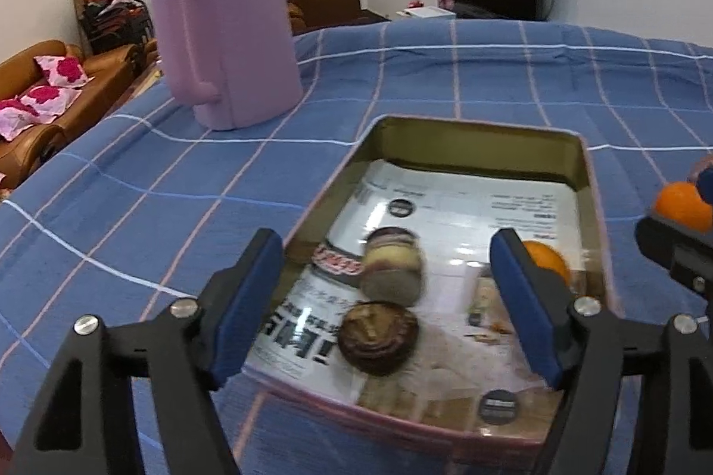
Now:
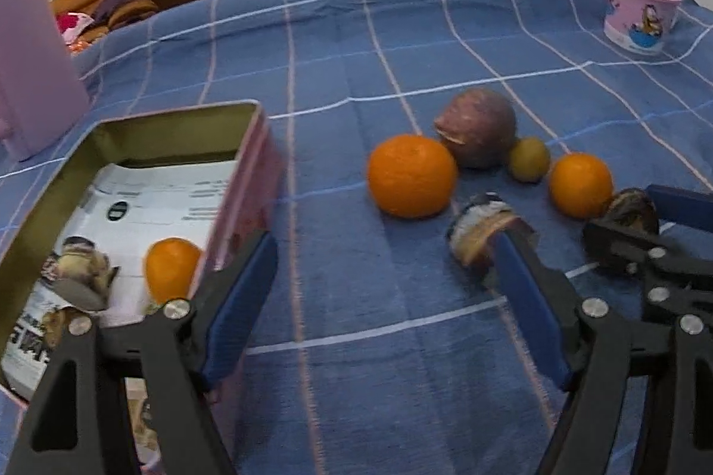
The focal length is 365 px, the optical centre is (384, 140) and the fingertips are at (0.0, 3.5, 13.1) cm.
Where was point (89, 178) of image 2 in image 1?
[364, 169]
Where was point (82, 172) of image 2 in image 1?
[363, 161]
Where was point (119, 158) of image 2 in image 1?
[391, 155]
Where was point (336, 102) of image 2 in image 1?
[595, 145]
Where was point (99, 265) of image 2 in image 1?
[421, 260]
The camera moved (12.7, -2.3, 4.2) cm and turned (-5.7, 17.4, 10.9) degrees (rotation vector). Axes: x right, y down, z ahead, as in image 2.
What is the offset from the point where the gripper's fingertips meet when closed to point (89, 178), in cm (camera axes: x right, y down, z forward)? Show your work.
In image 1: (364, 169)
Lens distortion: too large to triangulate
Depth by eye: about 19.9 cm
Right of the camera: about -21.4 cm
Down from the camera: about 2.7 cm
Offset = (right, down, depth) - fingertips = (-21.4, 2.7, 19.9) - (0.0, 3.5, 13.1) = (-21.4, -0.8, 6.8) cm
Would the fingertips close on that exact spot? no
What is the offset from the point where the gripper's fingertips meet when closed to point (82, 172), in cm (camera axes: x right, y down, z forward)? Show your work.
In image 1: (363, 161)
Lens distortion: too large to triangulate
Depth by eye: about 19.2 cm
Right of the camera: about -21.4 cm
Down from the camera: about 2.3 cm
Offset = (right, down, depth) - fingertips = (-21.4, 2.3, 19.2) - (0.0, 3.5, 13.1) = (-21.4, -1.2, 6.1) cm
Would the fingertips close on that exact spot? no
